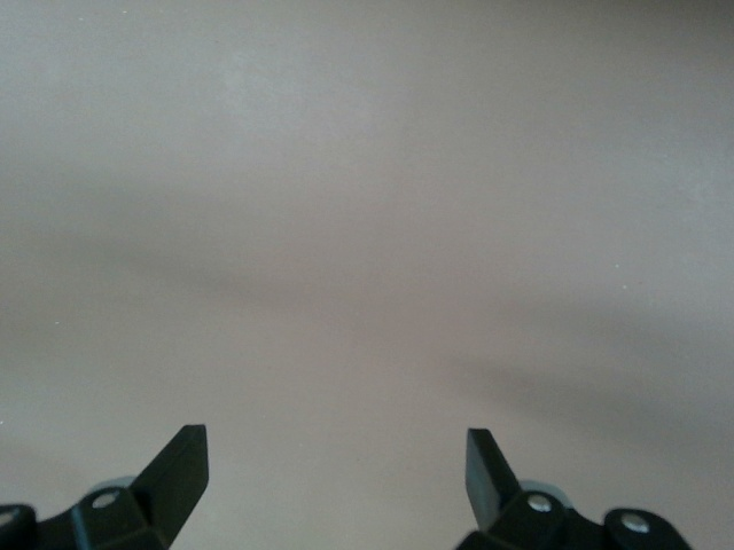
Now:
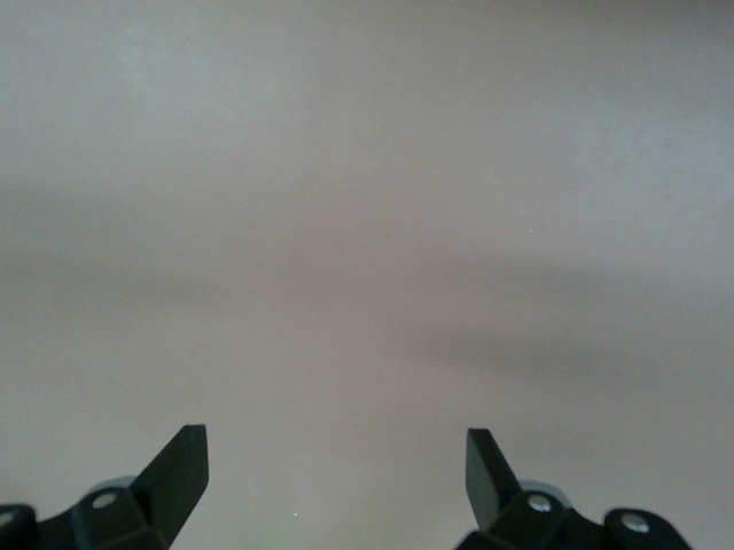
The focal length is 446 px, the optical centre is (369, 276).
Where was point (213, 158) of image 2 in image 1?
[298, 182]
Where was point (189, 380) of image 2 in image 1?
[248, 399]
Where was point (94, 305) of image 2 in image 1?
[168, 313]
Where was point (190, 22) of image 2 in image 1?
[292, 49]
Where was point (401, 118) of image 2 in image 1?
[494, 156]
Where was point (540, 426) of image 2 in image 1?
[615, 503]
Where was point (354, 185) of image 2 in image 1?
[437, 220]
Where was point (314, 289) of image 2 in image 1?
[383, 323]
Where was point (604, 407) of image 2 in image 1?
[695, 494]
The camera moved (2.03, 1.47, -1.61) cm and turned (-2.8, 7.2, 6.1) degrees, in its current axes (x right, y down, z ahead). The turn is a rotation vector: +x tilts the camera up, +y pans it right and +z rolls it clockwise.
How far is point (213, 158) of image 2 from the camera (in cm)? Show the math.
Match in image 1: (298, 182)
Lens distortion: small
Without the rotation = (298, 182) rotated by (2.8, -7.2, -6.1) degrees = (227, 167)
Disparity in x = 227 - 213 = 14 px
Pixels from centre = 227 - 369 = -142 px
Depth = (focal length · move right - pixels from centre · move ahead) / disparity = (446 · 2.03 - (-142) · (-1.61)) / 14 = (905.38 - 228.62) / 14 = 676.76 / 14 = 48.3 cm
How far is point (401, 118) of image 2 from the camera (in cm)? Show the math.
Match in image 1: (494, 156)
Lens distortion: small
Without the rotation = (494, 156) rotated by (2.8, -7.2, -6.1) degrees = (422, 126)
Disparity in x = 422 - 401 = 21 px
Pixels from centre = 422 - 369 = 53 px
Depth = (focal length · move right - pixels from centre · move ahead) / disparity = (446 · 2.03 - 53 · (-1.61)) / 21 = (905.38 - (-85.33)) / 21 = 990.71 / 21 = 47.2 cm
